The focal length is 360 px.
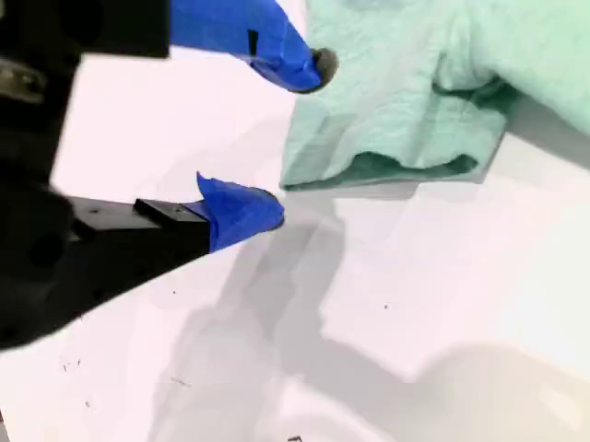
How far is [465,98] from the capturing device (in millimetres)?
147

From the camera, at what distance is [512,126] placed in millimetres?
143

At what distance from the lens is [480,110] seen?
0.145m

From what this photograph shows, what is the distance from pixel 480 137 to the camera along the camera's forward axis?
142 millimetres

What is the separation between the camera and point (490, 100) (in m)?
0.144

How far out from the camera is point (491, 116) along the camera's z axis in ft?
0.467
